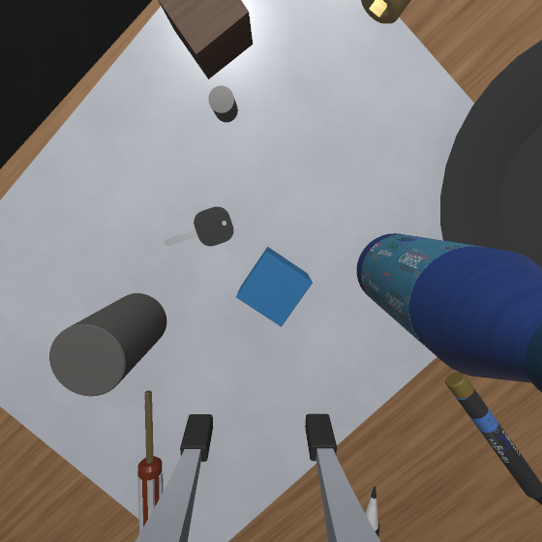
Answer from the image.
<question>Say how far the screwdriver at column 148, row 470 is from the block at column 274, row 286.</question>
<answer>The distance is about 7.4 inches.</answer>
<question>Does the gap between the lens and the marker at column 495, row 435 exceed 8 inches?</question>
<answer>Yes.</answer>
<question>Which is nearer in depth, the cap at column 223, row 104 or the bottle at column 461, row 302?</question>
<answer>The bottle is nearer the lens.</answer>
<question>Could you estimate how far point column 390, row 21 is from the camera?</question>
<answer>Its depth is about 9.0 inches.</answer>
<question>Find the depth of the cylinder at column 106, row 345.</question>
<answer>It's roughly 7.8 inches from the lens.</answer>
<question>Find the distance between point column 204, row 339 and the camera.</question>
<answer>It's 11.0 inches away.</answer>
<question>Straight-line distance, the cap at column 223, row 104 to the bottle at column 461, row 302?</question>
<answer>7.4 inches</answer>
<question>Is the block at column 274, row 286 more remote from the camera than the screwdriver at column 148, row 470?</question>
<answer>No.</answer>
